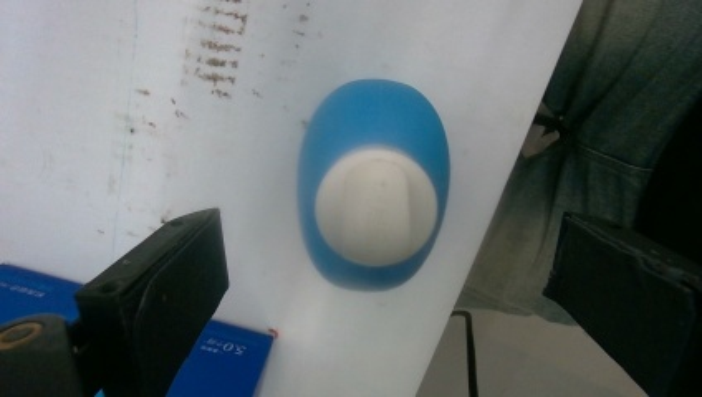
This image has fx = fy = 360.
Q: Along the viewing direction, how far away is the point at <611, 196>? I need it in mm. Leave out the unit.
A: 390
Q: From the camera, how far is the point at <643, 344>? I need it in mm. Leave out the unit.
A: 69
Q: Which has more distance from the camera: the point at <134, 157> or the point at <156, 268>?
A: point at <134, 157>
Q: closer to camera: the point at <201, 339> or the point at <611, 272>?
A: point at <611, 272>
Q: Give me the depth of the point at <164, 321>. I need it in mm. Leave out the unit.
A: 69
